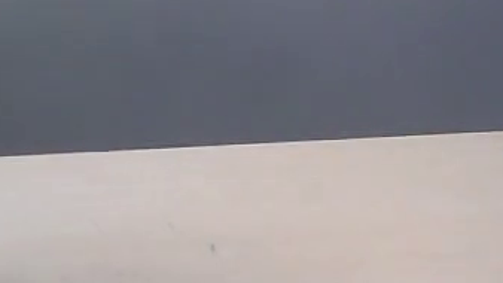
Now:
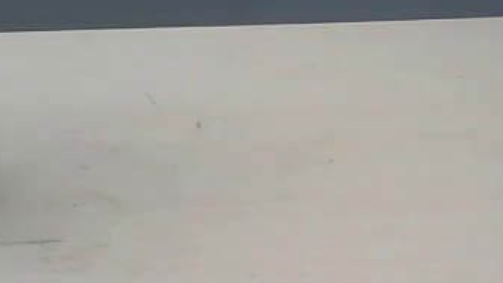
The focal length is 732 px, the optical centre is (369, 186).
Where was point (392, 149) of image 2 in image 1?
[394, 271]
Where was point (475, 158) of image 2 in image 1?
[473, 279]
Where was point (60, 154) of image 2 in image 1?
[81, 281]
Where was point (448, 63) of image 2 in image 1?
[446, 181]
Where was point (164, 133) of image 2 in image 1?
[179, 258]
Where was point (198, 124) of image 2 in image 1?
[211, 248]
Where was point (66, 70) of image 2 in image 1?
[88, 196]
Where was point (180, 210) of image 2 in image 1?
out of view
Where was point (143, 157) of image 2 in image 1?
out of view
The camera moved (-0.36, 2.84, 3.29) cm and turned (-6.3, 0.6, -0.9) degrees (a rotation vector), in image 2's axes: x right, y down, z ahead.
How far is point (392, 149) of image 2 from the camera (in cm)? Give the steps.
In image 1: (394, 271)
Lens distortion: small
With the camera's turn undone = (394, 271) rotated by (6.3, -0.6, 0.9) degrees = (385, 190)
Shift in y = 190 - 149 = 41 px
Pixels from centre = 190 - 186 = 4 px
Depth = (focal length × move down - pixels from centre × move ahead) / shift = (732 × 2.84 - 4 × 3.29) / 41 = (2078.88 - 13.16) / 41 = 2065.72 / 41 = 50.4 cm
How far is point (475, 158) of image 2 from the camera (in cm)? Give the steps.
In image 1: (473, 279)
Lens distortion: small
With the camera's turn undone = (473, 279) rotated by (6.3, -0.6, 0.9) degrees = (464, 199)
Shift in y = 199 - 158 = 41 px
Pixels from centre = 199 - 186 = 13 px
Depth = (focal length × move down - pixels from centre × move ahead) / shift = (732 × 2.84 - 13 × 3.29) / 41 = (2078.88 - 42.77) / 41 = 2036.11 / 41 = 49.7 cm
